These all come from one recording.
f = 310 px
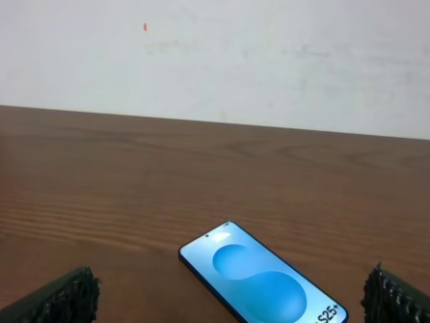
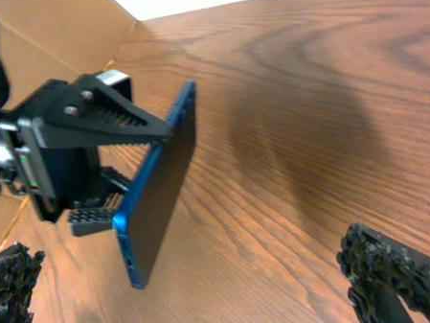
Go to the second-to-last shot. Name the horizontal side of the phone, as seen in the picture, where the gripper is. left
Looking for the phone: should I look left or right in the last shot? left
